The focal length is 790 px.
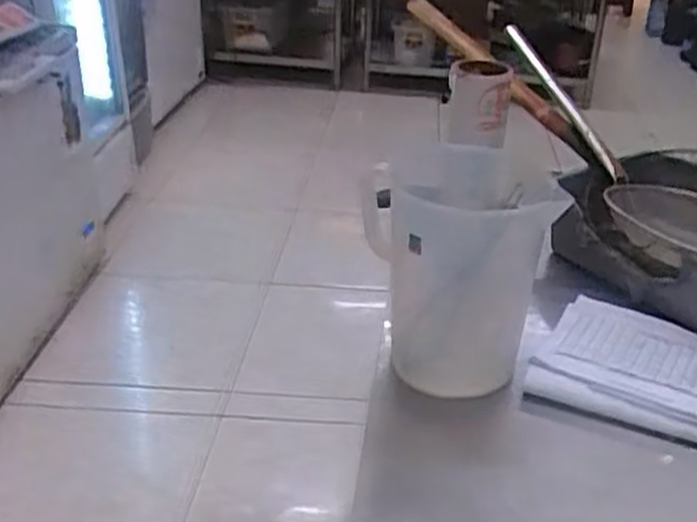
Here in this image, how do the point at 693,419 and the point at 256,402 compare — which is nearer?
the point at 693,419

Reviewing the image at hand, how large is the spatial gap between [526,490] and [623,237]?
546 millimetres

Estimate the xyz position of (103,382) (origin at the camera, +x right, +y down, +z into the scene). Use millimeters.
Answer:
(-762, 381, 2584)

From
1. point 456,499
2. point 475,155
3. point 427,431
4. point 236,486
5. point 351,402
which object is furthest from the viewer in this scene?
point 351,402

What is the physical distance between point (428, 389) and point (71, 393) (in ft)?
5.939

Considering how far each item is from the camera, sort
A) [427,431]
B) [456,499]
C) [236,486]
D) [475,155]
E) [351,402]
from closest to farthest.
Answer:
[456,499]
[427,431]
[475,155]
[236,486]
[351,402]

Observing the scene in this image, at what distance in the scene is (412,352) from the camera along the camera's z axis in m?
1.026

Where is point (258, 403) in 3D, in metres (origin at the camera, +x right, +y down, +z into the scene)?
(-0.270, 0.433, 2.455)

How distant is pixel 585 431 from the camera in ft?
3.135

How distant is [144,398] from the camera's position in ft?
8.345

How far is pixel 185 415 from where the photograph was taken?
8.021 feet

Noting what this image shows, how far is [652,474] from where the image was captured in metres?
0.877

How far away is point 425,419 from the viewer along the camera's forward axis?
1010mm

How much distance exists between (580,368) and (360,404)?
4.592 feet

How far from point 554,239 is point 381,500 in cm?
59.4

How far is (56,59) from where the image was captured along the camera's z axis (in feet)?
8.280

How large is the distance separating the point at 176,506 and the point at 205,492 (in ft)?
0.252

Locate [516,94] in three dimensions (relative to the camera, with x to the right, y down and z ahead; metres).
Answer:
(0.288, -0.285, 1.327)

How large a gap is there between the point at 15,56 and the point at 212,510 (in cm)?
145.1

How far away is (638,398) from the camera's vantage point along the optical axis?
988 mm

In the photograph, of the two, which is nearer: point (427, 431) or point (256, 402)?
point (427, 431)

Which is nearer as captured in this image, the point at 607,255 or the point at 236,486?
the point at 607,255

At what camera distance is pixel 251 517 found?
6.420ft
